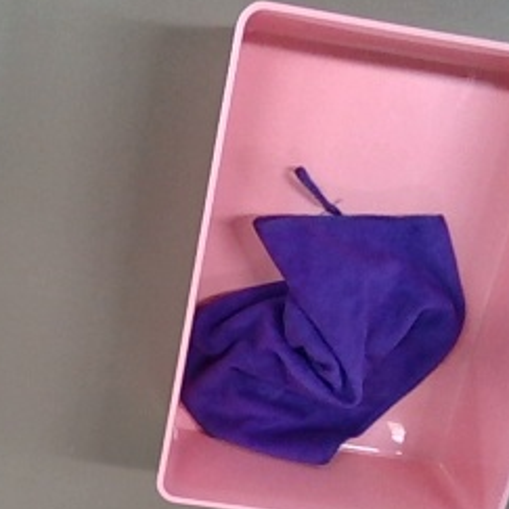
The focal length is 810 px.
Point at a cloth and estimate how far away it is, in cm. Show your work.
Pixel: (327, 334)
Opposite edges: (193, 329), (452, 344)
Span in the image = sqrt((452 - 193)**2 + (344 - 329)**2) = 259 px
Actual span ~ 19.0 cm
Depth = focal length * actual span / span in the image = 810 * 19.0 / 259 = 59.4 cm
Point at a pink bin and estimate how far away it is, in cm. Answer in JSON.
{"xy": [327, 505], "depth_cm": 57.3}
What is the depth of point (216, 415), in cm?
62.2
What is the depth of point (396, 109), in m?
0.56
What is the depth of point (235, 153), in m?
0.57
